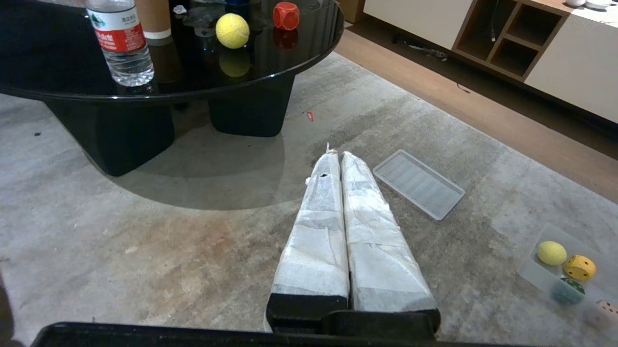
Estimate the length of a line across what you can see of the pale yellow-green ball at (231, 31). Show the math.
True size ≈ 6.5 cm
Edges: (215, 31), (249, 31)
Apparent size = 249 − 215 = 34 px
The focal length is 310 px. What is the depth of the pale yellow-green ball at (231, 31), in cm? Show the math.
Distance from the camera = focal length × true size ÷ apparent size = 310 × 6.5 ÷ 34 = 59.3 cm
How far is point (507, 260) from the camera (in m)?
0.875
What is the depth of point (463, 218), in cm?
96.3
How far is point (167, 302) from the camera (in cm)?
70.0
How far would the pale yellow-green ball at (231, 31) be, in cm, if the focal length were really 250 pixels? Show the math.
Distance from the camera = focal length × true size ÷ apparent size = 250 × 6.5 ÷ 34 = 47.8 cm
